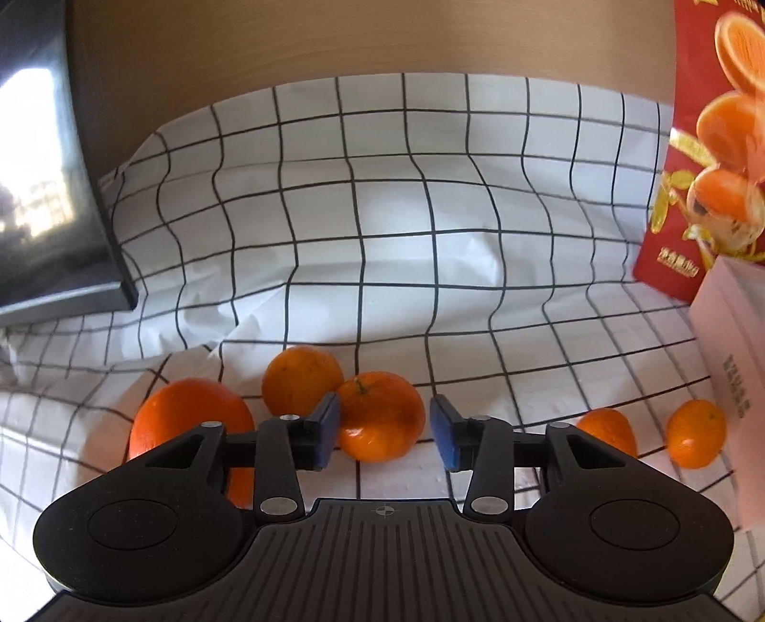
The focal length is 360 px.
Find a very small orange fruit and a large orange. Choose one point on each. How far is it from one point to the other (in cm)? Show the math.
Very small orange fruit: at (296, 381), depth ≈ 18.4 cm
Large orange: at (381, 409), depth ≈ 16.4 cm
Gap across the image ≈ 4.6 cm
Depth gap = 18.4 − 16.4 = 2.0 cm
Total distance = √(gap across the image² + depth gap²) = √(4.6² + 2.0²) = 5.0 cm
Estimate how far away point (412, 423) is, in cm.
16.6
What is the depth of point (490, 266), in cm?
22.6
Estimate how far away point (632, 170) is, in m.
0.25
